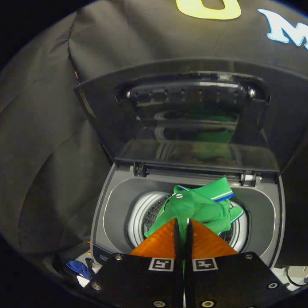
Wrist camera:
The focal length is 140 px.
I'm trying to tell which is farther from the camera, the raised lid at [191, 123] or the drum at [140, 214].

the drum

please estimate depth for the spot at [268, 151]

0.177 metres

What's the distance to the washing machine at [112, 203] from the camera position?

0.297 metres

Tell me the distance from the viewpoint to the spot at [103, 204].

0.290 metres

What is the true 3D distance from the drum at [140, 214] to the raised lid at [191, 123]?

0.259 metres

Now determine: the spot at [63, 171] or the spot at [246, 224], which is farther from the camera?

the spot at [63, 171]

Compute the depth of the spot at [133, 243] in camera coordinates.

0.268 metres

